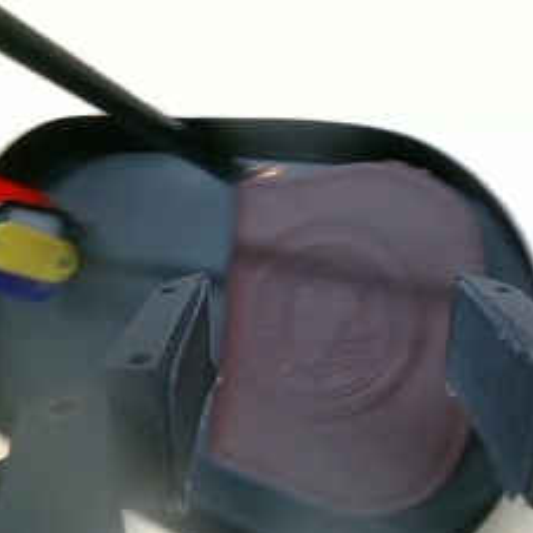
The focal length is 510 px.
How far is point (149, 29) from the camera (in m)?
0.281
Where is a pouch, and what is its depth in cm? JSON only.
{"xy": [340, 293], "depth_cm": 15.9}
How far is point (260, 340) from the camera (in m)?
0.167
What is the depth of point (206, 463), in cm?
20.6
